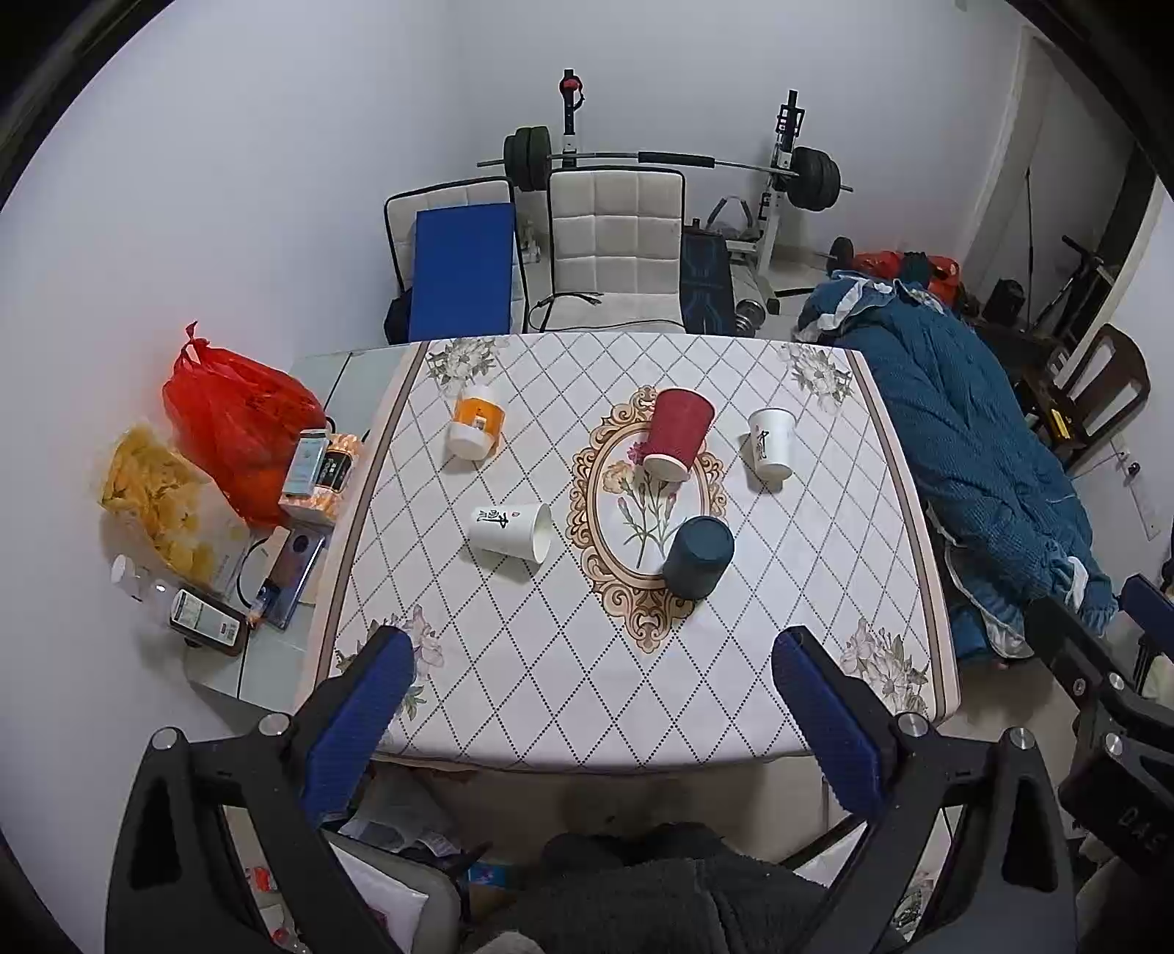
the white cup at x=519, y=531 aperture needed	59 mm.
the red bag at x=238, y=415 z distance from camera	509 mm.
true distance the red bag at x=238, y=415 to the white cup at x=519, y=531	466 mm.
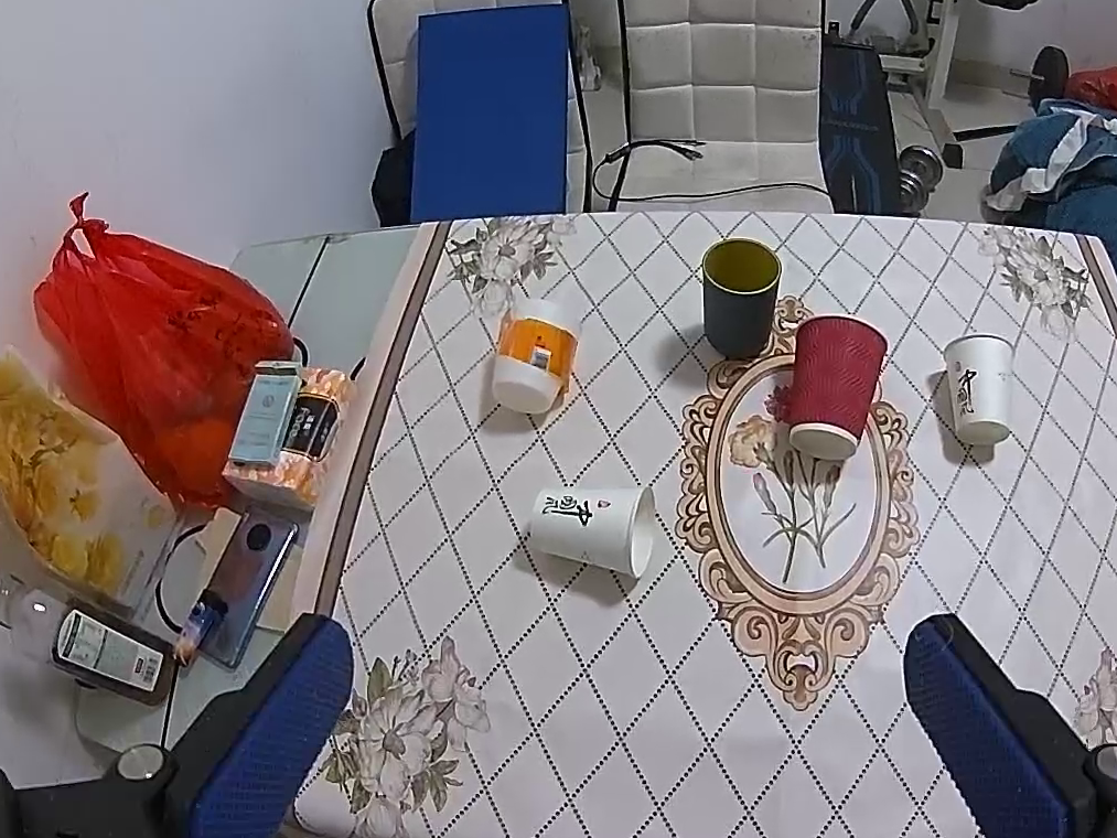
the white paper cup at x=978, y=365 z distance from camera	553 mm.
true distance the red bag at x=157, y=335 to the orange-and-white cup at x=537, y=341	375 mm.
